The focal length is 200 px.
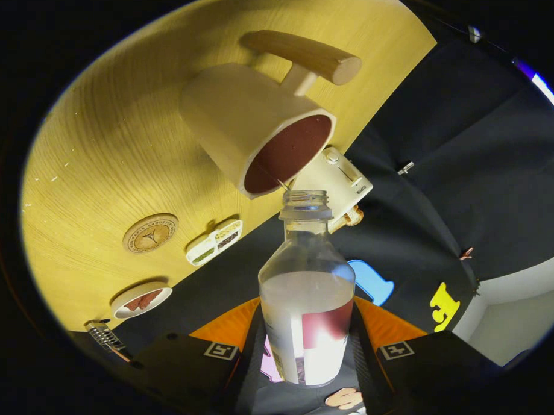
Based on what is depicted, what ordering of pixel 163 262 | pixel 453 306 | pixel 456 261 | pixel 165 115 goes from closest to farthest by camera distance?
pixel 165 115 < pixel 163 262 < pixel 453 306 < pixel 456 261

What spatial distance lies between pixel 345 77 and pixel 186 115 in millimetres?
115

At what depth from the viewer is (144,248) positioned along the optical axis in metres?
0.217

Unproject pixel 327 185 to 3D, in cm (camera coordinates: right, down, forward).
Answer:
(11.1, -5.7, 43.0)

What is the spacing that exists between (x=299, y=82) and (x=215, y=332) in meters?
0.170

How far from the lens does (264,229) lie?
0.752 metres

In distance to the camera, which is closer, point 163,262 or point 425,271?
point 163,262

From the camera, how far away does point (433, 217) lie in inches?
36.07

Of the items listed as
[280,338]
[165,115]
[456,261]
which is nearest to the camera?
[280,338]

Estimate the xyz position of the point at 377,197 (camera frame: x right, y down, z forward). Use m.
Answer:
(0.516, -0.063, 0.933)

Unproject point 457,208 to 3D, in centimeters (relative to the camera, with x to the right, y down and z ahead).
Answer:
(109.6, -1.3, 83.8)

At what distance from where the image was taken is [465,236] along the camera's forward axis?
0.868 metres

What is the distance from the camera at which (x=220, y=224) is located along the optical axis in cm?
35.9

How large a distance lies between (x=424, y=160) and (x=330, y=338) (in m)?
1.143

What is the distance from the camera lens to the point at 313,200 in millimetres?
107

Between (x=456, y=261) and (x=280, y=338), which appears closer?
(x=280, y=338)

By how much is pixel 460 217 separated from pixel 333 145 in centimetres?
107.0

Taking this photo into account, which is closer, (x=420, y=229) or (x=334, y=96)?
(x=334, y=96)

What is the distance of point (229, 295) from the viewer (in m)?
0.614

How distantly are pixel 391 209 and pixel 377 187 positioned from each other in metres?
0.159

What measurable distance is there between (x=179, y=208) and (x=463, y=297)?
1.609 metres

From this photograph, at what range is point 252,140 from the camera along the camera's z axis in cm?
8.9

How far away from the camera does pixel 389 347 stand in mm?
53
